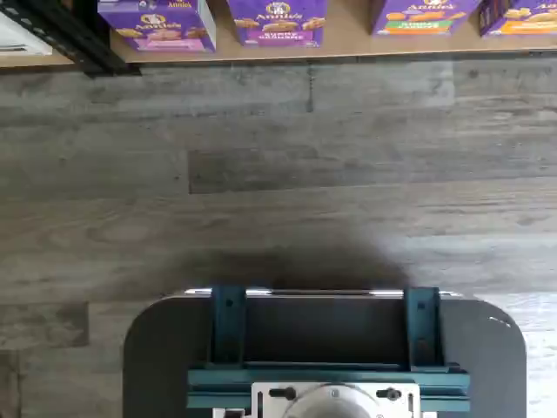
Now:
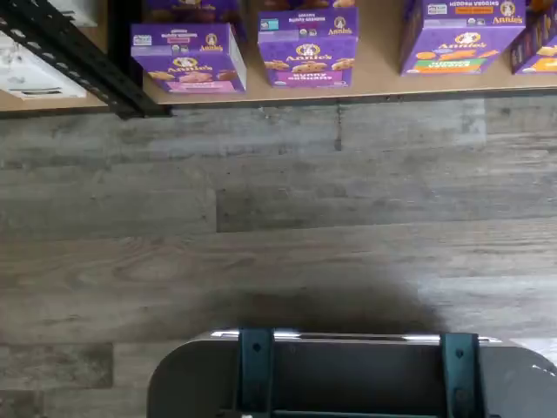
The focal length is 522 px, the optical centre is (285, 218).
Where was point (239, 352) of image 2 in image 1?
[212, 308]
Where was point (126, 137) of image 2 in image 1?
[95, 96]
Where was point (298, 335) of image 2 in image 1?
[270, 292]
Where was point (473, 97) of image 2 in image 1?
[442, 59]
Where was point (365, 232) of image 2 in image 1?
[336, 193]
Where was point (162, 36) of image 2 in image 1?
out of view
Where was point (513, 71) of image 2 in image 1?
[480, 34]
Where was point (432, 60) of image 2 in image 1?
[402, 21]
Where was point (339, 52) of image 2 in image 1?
[310, 11]
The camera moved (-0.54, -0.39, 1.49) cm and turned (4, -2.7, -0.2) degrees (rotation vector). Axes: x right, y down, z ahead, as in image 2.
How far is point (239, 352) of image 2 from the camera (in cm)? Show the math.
Match in image 1: (212, 308)
Lens distortion: small
Corrected for the turn = (212, 308) rotated by (-4, 2.7, 0.2) degrees = (236, 345)
Shift in y = 345 - 352 = -7 px, too small to triangulate
Depth by eye ≈ 61.7 cm
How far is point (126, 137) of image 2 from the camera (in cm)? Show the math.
Match in image 1: (95, 96)
Lens distortion: small
Corrected for the turn = (95, 96) rotated by (-4, 2.7, 0.2) degrees = (125, 135)
Shift in y = 135 - 137 = -2 px, too small to triangulate
Depth by eye ≈ 101.5 cm
